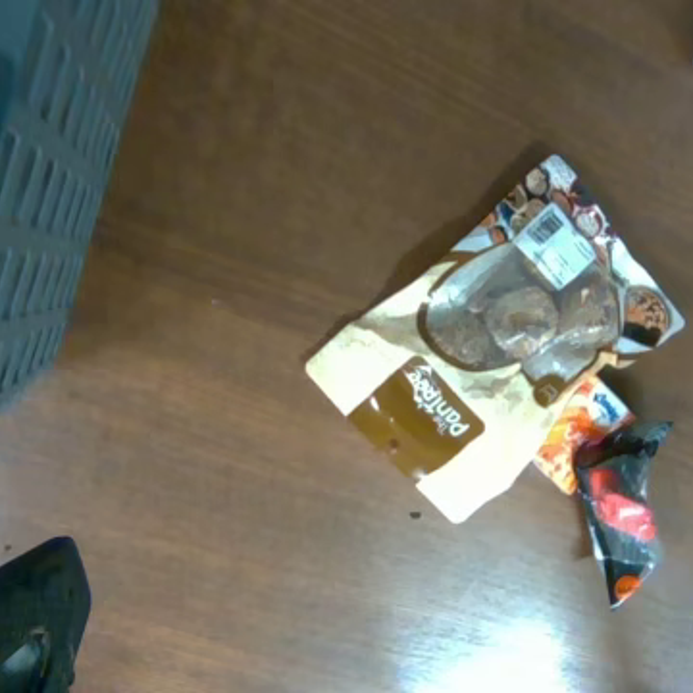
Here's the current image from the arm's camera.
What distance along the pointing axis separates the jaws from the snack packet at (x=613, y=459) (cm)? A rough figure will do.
29 cm
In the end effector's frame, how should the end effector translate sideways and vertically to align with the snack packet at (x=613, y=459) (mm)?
151 mm right; 192 mm down
